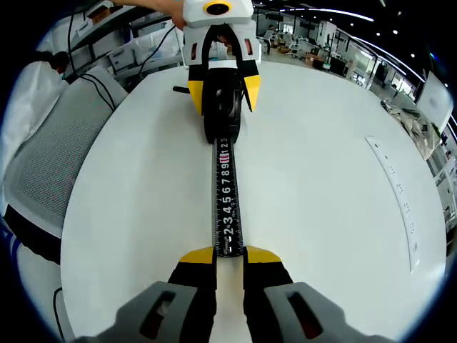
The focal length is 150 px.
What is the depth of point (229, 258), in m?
0.122
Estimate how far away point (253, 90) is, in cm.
16.7
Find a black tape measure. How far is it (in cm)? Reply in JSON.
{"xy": [227, 218], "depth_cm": 12.7}
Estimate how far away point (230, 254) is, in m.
0.111
